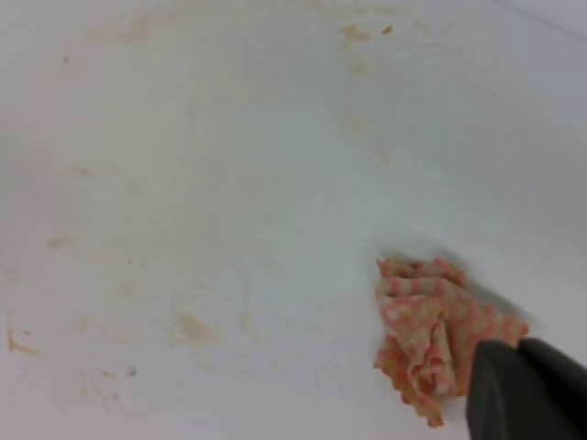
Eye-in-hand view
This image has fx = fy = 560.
Seen from the camera, of the spot at (487, 19) and the spot at (182, 424) the further one is the spot at (487, 19).
